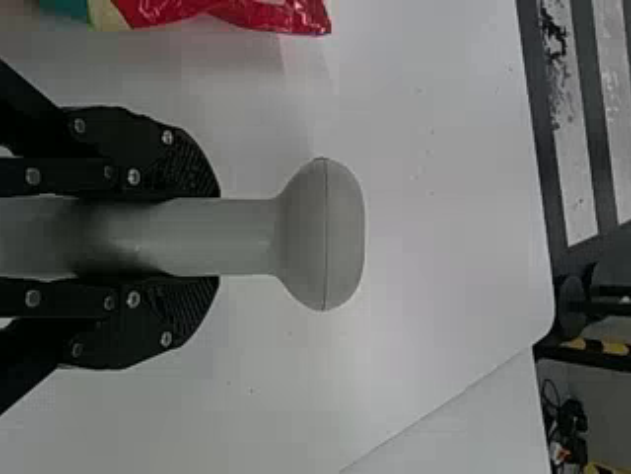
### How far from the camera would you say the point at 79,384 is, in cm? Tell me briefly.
I'd say 22.9 centimetres.

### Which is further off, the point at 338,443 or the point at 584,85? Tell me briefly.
The point at 584,85 is further away.

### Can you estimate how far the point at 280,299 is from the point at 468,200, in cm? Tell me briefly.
roughly 23.1 centimetres

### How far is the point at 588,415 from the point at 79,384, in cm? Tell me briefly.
My estimate is 247.8 centimetres.

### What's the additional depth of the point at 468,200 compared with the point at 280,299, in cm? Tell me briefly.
Close to 12.4 centimetres.

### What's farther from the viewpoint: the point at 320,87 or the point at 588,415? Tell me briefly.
The more distant is the point at 588,415.

